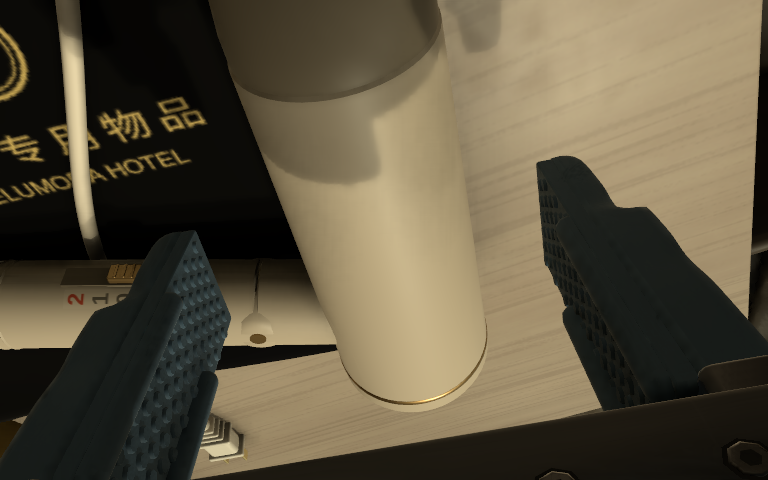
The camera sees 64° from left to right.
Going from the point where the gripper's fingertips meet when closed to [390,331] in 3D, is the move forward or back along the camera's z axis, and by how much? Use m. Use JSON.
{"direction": "forward", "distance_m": 0.048}

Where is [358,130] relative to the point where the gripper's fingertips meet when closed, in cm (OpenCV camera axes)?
(-0.3, -2.6, -1.2)

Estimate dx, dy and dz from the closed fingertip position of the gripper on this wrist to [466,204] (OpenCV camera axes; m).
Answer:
(0.028, -0.012, 0.037)

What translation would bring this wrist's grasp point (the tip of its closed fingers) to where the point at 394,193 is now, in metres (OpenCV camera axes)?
(0.005, -0.013, 0.005)

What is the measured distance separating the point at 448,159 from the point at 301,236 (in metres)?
0.049

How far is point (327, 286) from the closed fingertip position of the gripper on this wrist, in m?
0.045

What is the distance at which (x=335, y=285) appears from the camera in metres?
0.190

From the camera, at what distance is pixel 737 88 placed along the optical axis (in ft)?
0.709

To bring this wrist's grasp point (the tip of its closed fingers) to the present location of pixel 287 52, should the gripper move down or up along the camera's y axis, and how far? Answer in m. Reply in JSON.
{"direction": "up", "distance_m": 0.040}

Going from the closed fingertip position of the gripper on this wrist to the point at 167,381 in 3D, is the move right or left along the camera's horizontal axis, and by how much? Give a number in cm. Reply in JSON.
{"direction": "left", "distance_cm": 4.0}

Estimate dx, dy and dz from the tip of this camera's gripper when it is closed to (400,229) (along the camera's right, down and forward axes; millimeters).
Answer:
(7, -4, 14)

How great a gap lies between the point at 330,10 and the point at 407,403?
15.9cm

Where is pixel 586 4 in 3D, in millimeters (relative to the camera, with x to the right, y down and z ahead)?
(61, -71, 185)

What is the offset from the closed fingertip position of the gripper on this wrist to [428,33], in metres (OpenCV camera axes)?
(0.013, -0.048, -0.014)

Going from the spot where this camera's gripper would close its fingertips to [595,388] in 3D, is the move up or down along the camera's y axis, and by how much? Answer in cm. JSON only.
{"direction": "down", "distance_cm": 2.6}

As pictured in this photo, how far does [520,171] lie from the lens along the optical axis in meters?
0.237

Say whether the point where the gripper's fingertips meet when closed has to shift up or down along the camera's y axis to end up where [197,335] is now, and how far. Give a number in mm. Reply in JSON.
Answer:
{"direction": "down", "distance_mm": 20}

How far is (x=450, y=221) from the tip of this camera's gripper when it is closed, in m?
0.035

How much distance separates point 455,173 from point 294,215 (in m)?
0.047

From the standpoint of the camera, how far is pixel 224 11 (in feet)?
0.435
